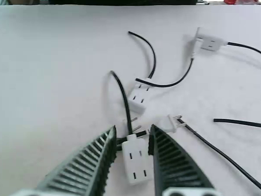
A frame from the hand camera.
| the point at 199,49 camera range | 37.0 cm |
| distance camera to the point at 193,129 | 29.1 cm |
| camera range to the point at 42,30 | 40.4 cm |
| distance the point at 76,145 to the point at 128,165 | 7.9 cm |
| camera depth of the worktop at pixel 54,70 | 34.4 cm |
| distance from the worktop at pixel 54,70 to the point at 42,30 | 11.9 cm |
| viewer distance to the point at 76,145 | 27.5 cm |
